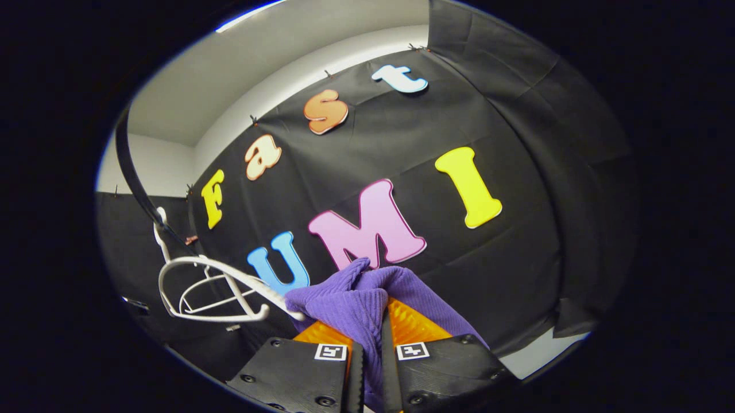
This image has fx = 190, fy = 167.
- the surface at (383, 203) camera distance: 0.561 m
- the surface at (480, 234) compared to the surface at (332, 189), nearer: the surface at (480, 234)
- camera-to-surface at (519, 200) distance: 0.442 m
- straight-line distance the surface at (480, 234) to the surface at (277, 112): 1.092 m
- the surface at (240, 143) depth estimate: 0.774 m
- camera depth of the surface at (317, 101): 0.689 m
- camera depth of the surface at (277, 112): 0.746 m
